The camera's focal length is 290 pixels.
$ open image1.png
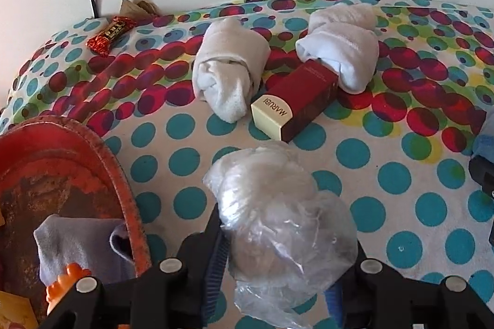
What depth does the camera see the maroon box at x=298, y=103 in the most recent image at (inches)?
7.3 inches.
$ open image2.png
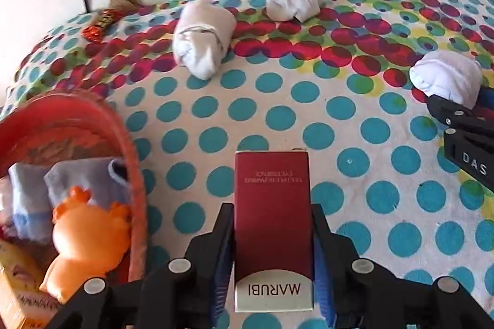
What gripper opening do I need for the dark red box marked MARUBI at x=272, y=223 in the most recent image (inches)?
1.1 inches.
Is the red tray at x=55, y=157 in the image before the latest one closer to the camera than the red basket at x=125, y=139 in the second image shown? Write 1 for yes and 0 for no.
0
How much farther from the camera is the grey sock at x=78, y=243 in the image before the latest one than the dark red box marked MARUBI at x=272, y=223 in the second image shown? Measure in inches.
1.6 inches.
